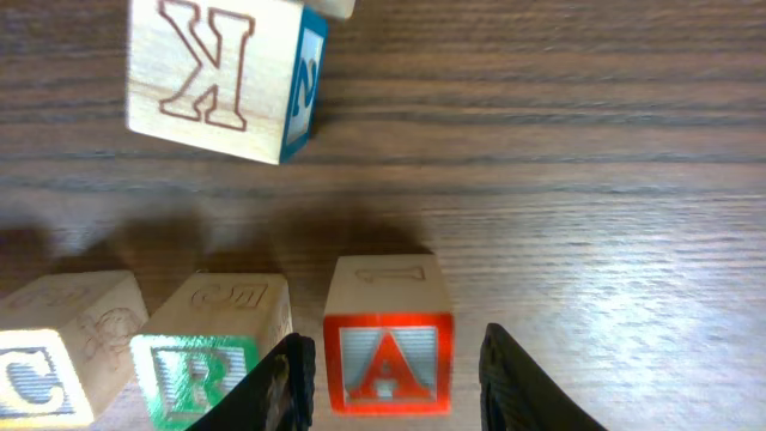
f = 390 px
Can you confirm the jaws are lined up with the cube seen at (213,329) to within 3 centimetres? No
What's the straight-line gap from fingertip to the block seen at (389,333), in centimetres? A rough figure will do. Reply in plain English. I estimate 1 centimetre.
